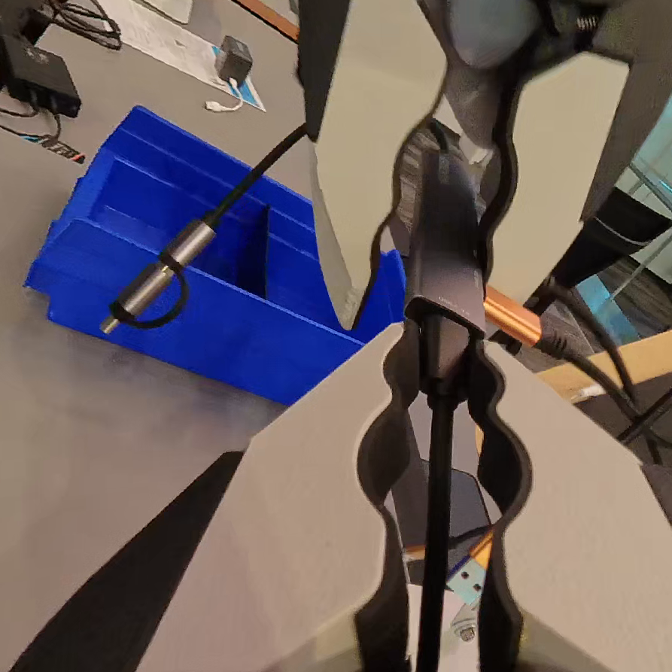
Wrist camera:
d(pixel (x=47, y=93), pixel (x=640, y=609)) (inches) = 35.3
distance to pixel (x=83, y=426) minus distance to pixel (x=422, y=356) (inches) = 11.9
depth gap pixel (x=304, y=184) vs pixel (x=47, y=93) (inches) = 10.6
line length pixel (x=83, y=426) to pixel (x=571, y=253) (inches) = 47.5
